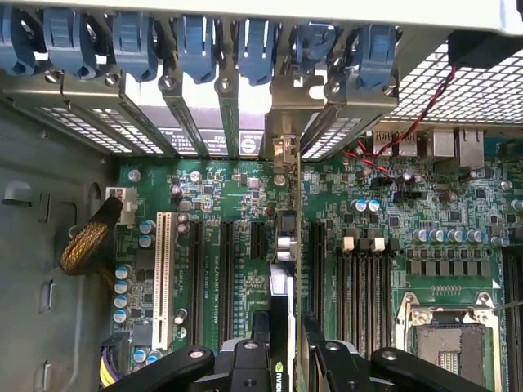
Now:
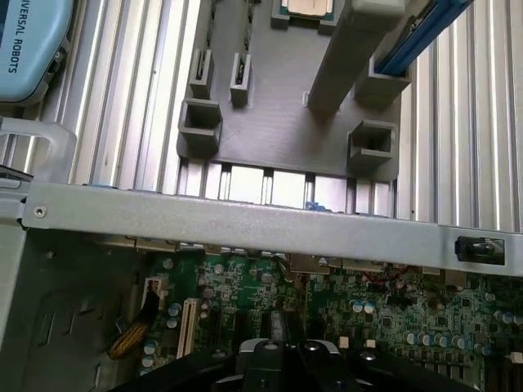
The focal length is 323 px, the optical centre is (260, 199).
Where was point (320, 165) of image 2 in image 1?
hidden
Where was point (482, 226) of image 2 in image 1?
hidden
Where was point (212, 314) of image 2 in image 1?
[193, 227]
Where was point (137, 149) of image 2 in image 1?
hidden
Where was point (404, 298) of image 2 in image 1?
[412, 194]
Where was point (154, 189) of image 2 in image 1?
hidden
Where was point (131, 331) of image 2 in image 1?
[84, 234]
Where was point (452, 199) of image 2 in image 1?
hidden
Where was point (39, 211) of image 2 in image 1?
out of view
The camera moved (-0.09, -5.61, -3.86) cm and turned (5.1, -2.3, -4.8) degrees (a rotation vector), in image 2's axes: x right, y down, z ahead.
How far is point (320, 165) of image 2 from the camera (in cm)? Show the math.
In image 1: hidden, so can't triangulate
Depth by eye ≈ 29.9 cm
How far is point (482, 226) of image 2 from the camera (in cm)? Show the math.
In image 1: hidden, so can't triangulate
Depth by eye ≈ 30.1 cm
